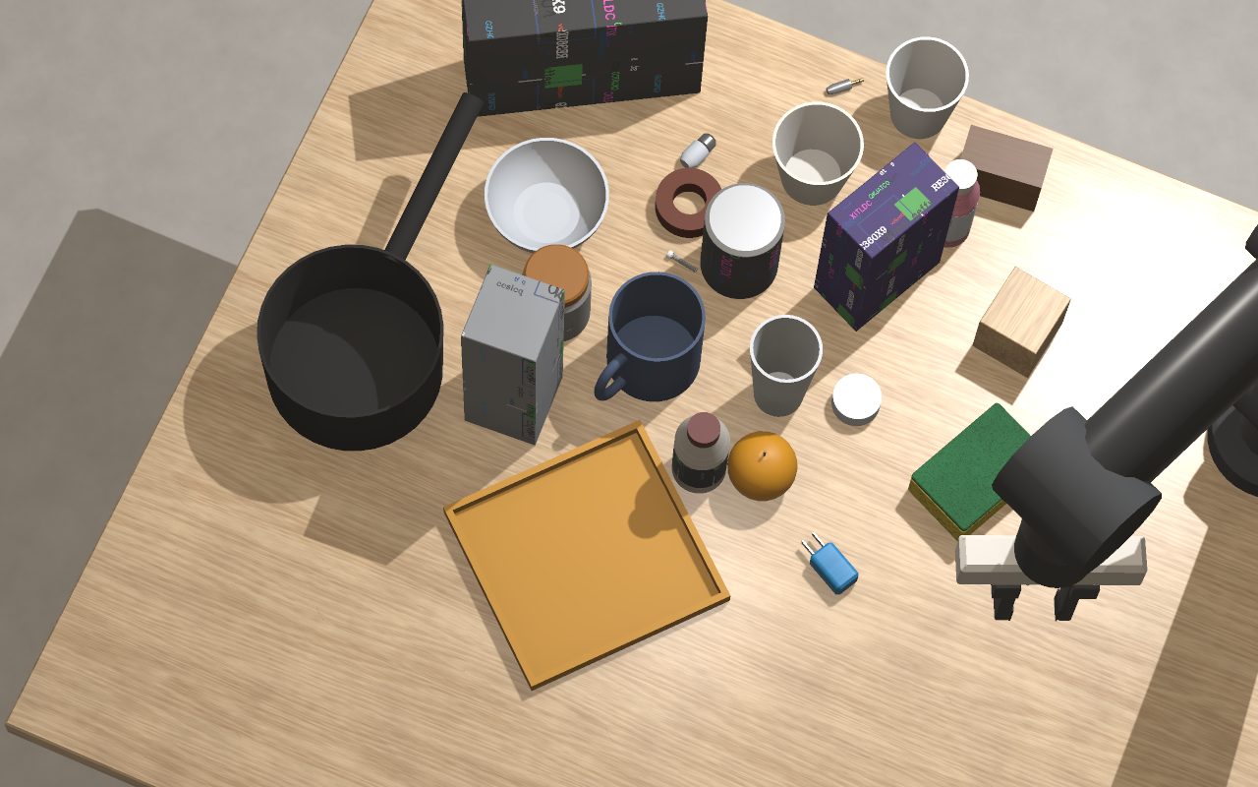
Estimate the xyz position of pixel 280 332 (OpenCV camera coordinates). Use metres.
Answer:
(-0.326, -0.057, 3.514)

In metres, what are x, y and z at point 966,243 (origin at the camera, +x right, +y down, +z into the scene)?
(0.321, -0.142, 3.569)

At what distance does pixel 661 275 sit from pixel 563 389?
153 millimetres

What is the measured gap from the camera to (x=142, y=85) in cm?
435.1

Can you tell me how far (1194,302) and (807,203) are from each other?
1.240ft

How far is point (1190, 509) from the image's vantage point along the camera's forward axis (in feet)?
11.412

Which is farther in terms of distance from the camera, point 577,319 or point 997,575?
point 577,319

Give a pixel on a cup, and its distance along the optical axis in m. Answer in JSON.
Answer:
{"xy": [925, 85], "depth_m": 3.615}

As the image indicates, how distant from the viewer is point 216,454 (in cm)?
347.3

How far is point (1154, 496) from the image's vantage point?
292.4 centimetres

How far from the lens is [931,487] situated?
343.8 cm

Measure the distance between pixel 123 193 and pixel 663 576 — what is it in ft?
3.706

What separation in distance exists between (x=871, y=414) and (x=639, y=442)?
0.217m

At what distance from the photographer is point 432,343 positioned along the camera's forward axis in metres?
3.514

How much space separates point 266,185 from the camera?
14.139 feet

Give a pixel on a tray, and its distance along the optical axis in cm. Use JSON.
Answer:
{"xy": [586, 555], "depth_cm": 344.4}

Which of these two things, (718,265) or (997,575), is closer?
(997,575)

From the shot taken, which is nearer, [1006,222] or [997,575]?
[997,575]

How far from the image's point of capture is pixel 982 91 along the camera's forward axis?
172.25 inches
